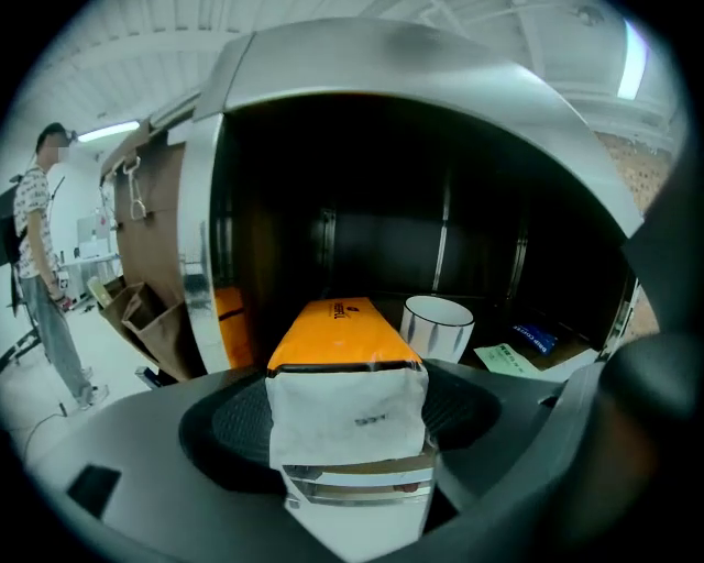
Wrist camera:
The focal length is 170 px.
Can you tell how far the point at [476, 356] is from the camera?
21.5 cm
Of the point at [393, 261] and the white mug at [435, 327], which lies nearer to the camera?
The white mug at [435, 327]
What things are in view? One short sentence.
An orange and white package, a white cup with a dark rim, a blue packet, a pale green packet, a dark-interior cabinet, brown hanging pockets and a person are in view.
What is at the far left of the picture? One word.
Person
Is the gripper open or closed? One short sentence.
The gripper's state isn't clear, because the orange and white package hides the space where its fingers would meet.
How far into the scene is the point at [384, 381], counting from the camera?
8.1 cm
